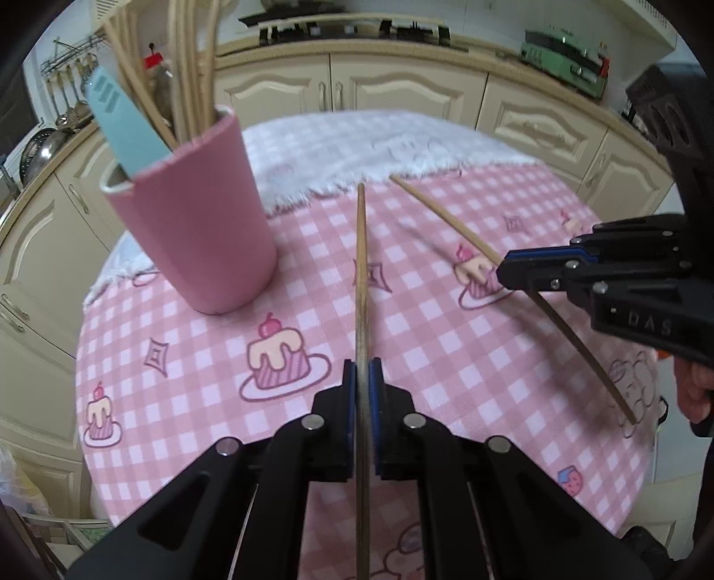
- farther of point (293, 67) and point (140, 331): point (293, 67)
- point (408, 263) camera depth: 187 mm
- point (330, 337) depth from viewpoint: 159 mm
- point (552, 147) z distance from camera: 563 mm
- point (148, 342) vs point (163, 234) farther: point (148, 342)
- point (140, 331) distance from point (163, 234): 107 mm
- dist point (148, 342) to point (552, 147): 950 mm
